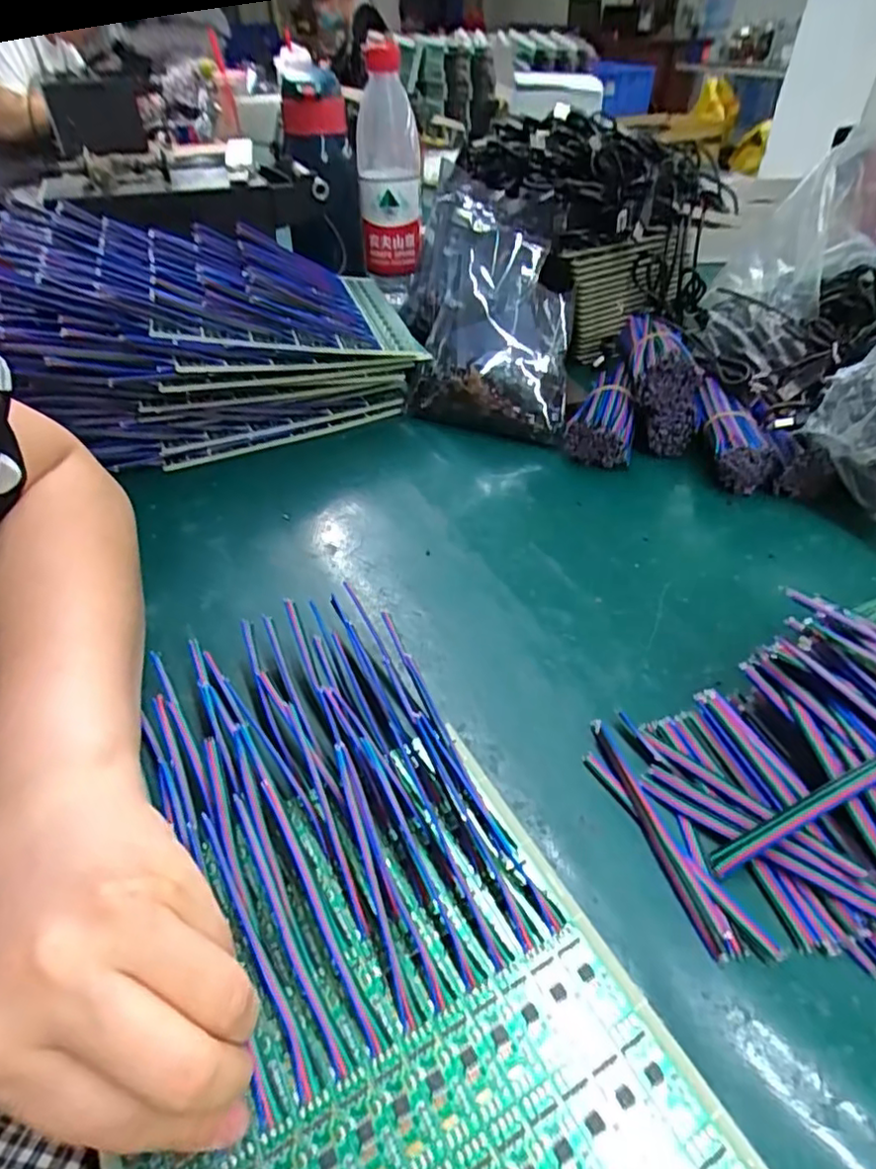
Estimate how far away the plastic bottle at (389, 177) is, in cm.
63.1
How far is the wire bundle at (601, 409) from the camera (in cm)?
47.4
